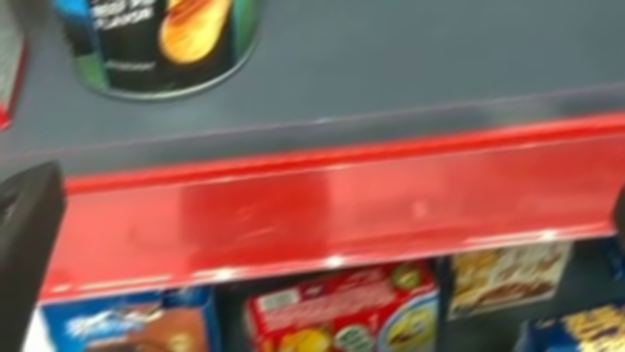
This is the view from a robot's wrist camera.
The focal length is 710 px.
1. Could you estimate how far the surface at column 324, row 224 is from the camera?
About 9.0 inches.
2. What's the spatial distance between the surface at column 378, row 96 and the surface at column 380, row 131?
About 0.5 inches.
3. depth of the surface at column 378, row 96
About 9.2 inches.
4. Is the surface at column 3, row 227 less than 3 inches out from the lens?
No.
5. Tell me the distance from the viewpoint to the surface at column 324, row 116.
About 9.0 inches.
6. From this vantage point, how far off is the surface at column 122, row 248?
About 8.9 inches.
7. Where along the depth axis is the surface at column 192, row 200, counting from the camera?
About 8.7 inches.
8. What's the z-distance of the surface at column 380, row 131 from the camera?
About 9.0 inches.
